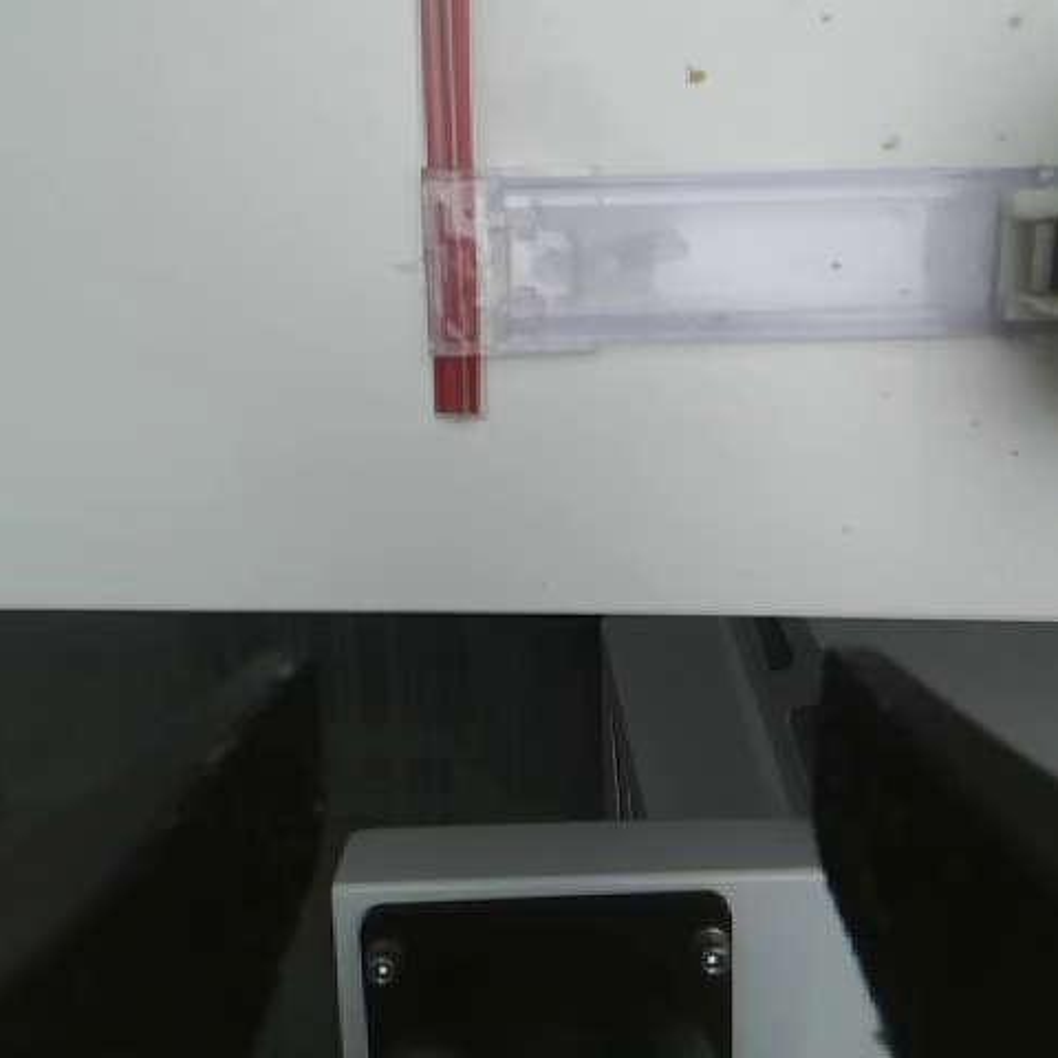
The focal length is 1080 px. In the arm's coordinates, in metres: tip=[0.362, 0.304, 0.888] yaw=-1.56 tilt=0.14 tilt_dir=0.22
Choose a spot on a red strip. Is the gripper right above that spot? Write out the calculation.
Red strip: at (455, 159)
Spot straight below the gripper: (577, 466)
Error right in the picture: about -0.025 m
Error up in the picture: about 0.067 m
Picture right, in the arm's axes = (cos(yaw), sin(yaw)) = (cos(-1.56), sin(-1.56)) = (0.011, -1.000)
Picture up, in the arm's axes = (-sin(yaw), cos(yaw)) = (1.000, 0.011)
Move = error right * picture right + error up * picture up = -0.025 * (0.011, -1.000) + 0.067 * (1.000, 0.011) = (0.067, 0.026) m
New position = tip + move = (0.362, 0.304) + (0.067, 0.026) = (0.429, 0.330) m
Distance to move = sqrt(0.067^2 + 0.026^2) = 0.072 m
Lined up (within 0.02 m)? 0.072 >= 0.02, so no
